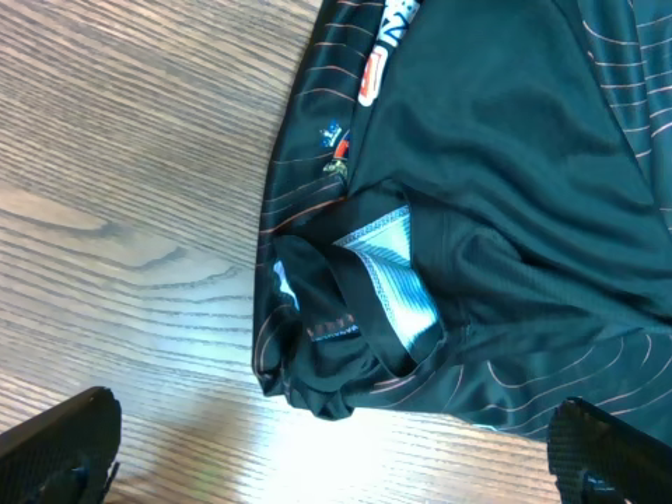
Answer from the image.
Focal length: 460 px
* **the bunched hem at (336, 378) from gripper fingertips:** 6.0 inches.
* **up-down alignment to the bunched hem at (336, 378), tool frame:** Down 3.8 inches.
